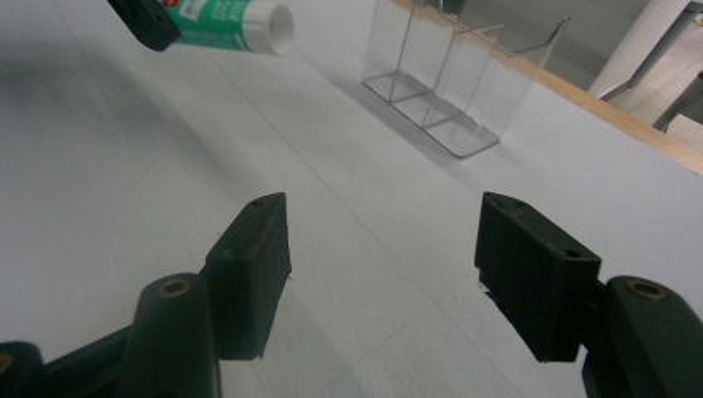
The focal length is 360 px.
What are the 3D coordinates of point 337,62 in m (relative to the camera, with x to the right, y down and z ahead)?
(-0.013, -0.136, 0.358)

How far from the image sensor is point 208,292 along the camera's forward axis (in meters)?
0.066

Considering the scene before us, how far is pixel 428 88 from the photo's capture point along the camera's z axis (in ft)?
0.902

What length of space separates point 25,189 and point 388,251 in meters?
0.205

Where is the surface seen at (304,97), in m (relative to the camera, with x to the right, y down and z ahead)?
(-0.039, -0.086, 0.305)

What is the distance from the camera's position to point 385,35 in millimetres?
293

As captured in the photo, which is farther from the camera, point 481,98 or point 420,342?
point 481,98

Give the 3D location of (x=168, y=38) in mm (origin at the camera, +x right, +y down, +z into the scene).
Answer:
(-96, -84, 189)

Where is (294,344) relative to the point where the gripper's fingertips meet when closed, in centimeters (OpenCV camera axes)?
(-3.5, 6.0, 5.2)

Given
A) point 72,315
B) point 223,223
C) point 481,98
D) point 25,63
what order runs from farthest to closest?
point 25,63 > point 481,98 > point 223,223 > point 72,315

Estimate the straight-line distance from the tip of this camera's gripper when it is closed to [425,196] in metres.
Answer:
0.139

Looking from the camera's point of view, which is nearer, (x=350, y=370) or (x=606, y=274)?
(x=350, y=370)

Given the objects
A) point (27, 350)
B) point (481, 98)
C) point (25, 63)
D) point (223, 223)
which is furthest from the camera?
point (25, 63)

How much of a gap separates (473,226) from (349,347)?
115 millimetres

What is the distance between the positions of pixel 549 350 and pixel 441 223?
0.519 ft

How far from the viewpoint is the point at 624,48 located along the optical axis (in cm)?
143.9

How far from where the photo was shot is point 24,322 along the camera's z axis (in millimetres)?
153

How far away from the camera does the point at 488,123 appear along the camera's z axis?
0.266m

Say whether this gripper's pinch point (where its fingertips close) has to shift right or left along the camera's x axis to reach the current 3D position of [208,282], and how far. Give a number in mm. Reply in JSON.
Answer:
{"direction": "left", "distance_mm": 36}

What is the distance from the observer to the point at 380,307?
7.23 inches

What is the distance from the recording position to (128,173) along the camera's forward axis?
0.717 feet

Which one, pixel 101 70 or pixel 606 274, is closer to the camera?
pixel 606 274

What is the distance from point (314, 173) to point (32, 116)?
0.191 m

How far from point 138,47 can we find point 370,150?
0.231 metres

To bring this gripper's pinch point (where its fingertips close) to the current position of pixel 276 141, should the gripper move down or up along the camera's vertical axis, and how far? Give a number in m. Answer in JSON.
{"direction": "up", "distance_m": 0.047}

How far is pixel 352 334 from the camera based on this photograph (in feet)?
0.565

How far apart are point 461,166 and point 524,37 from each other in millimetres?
108
